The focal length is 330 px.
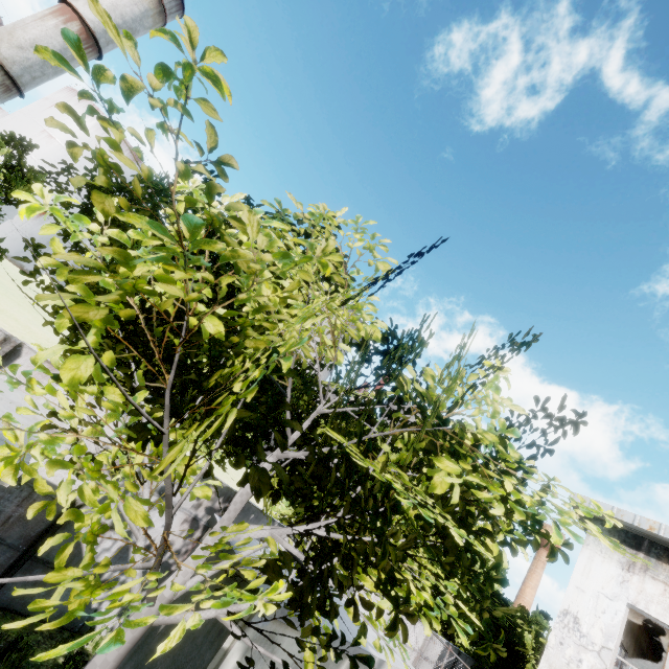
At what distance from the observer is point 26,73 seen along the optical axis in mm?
38250

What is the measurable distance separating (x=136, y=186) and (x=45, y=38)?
58.7m

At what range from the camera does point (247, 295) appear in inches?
71.8

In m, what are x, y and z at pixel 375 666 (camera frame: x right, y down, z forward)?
(0.78, 6.27, 6.32)

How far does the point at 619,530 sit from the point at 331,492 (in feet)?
40.1

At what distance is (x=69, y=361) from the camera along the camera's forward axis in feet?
6.27

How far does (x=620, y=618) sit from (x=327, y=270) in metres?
13.5

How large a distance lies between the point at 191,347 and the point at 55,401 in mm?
5320

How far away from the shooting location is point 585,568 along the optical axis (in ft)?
33.6

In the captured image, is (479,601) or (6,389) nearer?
(6,389)

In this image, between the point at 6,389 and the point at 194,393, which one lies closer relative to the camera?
the point at 194,393

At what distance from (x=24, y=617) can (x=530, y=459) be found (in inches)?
366

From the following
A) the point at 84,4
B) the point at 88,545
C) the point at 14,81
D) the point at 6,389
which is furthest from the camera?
the point at 84,4

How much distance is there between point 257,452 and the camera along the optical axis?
271 cm

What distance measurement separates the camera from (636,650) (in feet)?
48.8

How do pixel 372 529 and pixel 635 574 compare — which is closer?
pixel 372 529

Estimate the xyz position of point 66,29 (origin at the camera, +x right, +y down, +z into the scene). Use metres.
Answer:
(-1.01, -1.15, 1.26)

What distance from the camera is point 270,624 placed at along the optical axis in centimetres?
501

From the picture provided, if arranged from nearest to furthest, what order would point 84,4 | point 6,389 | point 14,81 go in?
1. point 6,389
2. point 14,81
3. point 84,4

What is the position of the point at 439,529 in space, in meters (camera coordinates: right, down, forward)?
(1.16, 2.15, 3.69)

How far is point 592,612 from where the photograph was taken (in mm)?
9516

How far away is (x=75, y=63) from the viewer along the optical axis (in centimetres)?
4156

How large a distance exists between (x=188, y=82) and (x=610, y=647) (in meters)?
14.3
